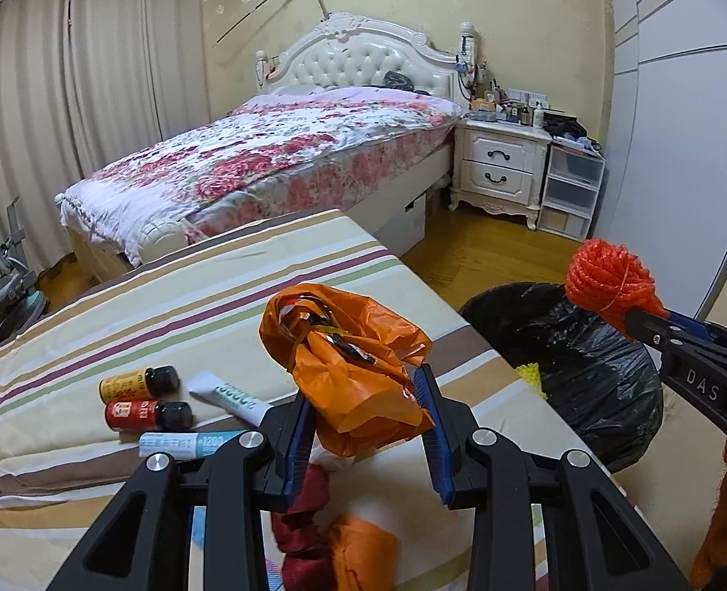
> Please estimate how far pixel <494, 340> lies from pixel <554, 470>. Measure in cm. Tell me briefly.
Straight-line distance, pixel <494, 340> to pixel <554, 470>: 37.1 cm.
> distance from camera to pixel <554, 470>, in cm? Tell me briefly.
The distance between the lens and pixel <554, 470> is 6.2 cm.
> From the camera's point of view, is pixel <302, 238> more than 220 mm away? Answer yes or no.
Yes
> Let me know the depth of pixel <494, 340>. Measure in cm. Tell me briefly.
Measured from the camera, pixel <494, 340> is 40.9 cm away.
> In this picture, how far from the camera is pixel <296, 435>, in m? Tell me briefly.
Pixel <296, 435> appears at a camera distance of 0.078 m.
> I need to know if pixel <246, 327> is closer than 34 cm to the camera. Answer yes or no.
Yes
